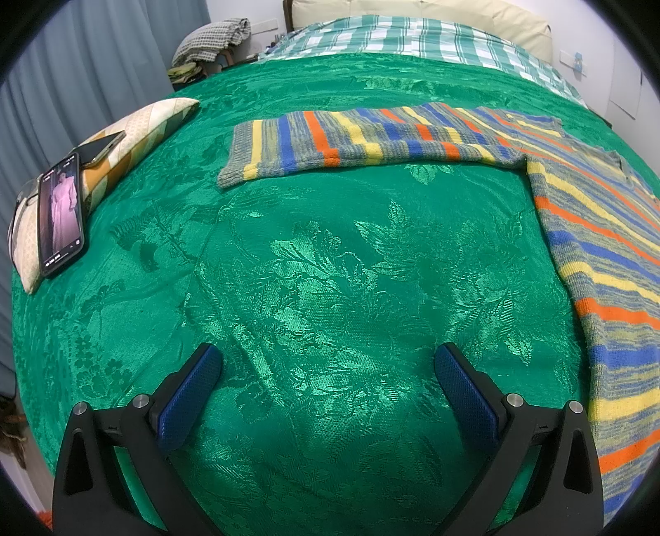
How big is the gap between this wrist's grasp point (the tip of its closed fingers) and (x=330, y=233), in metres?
0.06

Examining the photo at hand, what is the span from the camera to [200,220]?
0.18 m

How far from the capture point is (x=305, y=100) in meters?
0.31

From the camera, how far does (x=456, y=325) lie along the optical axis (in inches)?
4.46

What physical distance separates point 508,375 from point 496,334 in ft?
0.07

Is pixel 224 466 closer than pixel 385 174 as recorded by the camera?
Yes

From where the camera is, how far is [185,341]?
125 millimetres

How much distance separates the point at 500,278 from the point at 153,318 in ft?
0.70

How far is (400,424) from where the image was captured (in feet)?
0.30

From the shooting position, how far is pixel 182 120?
14.25 inches

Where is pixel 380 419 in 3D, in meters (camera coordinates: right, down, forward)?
(0.023, 0.064, 0.095)

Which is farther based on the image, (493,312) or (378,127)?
(378,127)

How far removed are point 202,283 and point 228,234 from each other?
0.126 feet

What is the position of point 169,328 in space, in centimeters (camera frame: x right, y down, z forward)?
(-9.4, 3.4, 13.1)

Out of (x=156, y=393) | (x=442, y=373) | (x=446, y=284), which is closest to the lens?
(x=156, y=393)

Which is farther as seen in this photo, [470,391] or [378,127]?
[378,127]

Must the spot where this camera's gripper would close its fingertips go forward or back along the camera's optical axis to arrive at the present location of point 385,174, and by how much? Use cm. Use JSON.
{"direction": "forward", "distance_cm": 4.7}

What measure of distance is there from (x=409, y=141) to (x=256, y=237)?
146 millimetres

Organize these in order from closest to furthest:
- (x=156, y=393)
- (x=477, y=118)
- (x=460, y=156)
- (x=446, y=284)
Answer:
(x=156, y=393) < (x=446, y=284) < (x=460, y=156) < (x=477, y=118)

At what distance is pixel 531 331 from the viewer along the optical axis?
0.10m

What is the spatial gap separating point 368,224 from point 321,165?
0.07m

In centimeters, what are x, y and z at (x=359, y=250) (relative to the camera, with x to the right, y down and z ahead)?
(1.9, -1.2, 14.2)

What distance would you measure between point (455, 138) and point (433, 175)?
2.44 inches

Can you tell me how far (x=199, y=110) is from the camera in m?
0.40

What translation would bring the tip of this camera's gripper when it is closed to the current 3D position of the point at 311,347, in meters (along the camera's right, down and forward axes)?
(-0.006, 0.001, -0.013)

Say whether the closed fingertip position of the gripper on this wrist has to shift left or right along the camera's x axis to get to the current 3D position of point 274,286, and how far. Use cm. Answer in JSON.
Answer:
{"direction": "left", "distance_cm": 2.8}

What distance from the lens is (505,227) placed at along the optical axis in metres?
0.14
